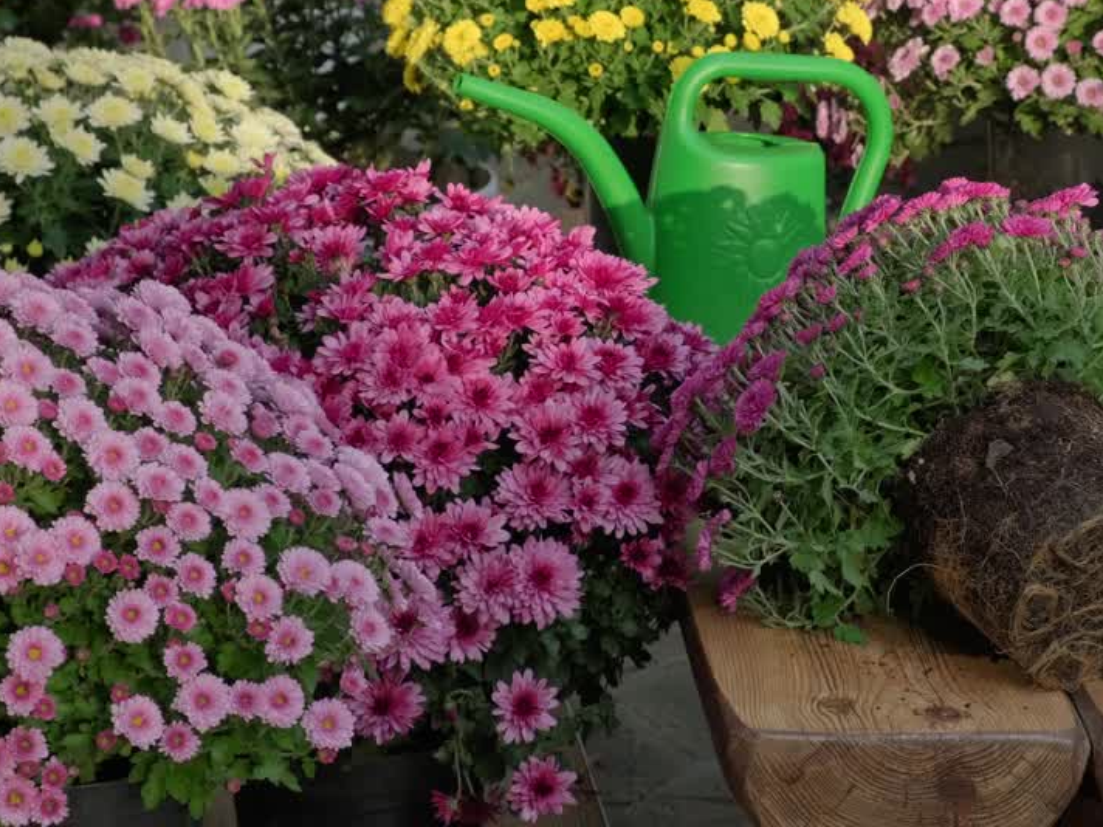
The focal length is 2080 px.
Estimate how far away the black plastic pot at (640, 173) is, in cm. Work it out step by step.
Opposite edges: (629, 137), (608, 252)
Physical size ≈ 13.8 cm
Size in the image = √((629 − 608)² + (252 − 137)²) = 117 px
Depth = focal length × physical size / size in the image = 2080 × 13.8 / 117 = 245.3 cm
